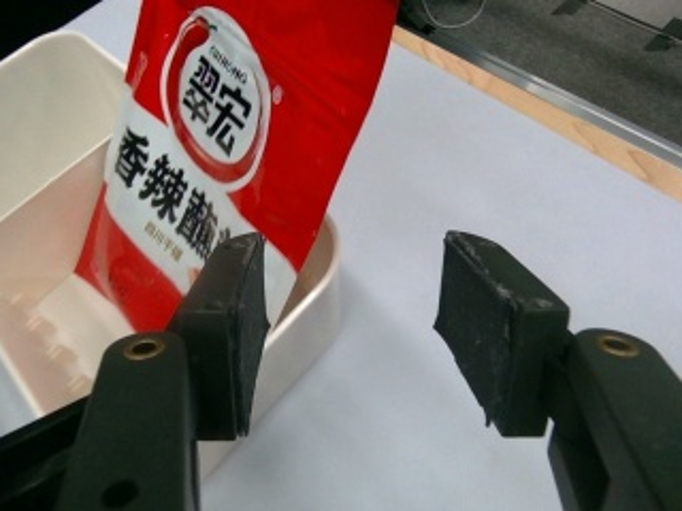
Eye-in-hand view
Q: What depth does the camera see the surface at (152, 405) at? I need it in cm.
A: 5.8
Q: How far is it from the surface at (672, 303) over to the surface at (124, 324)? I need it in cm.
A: 29.7
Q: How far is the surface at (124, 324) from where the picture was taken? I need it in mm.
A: 270
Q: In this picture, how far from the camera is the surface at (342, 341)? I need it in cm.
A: 25.1
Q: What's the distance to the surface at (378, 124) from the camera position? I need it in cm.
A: 31.8
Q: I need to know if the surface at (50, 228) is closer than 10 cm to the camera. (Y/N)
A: N
